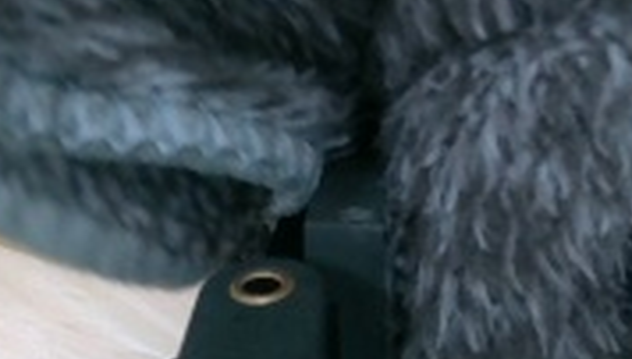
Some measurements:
point (x=623, y=69) distance from viewpoint:
0.071 meters
distance camera to point (x=385, y=311):
0.078 meters
camera range to point (x=431, y=12):
0.078 meters
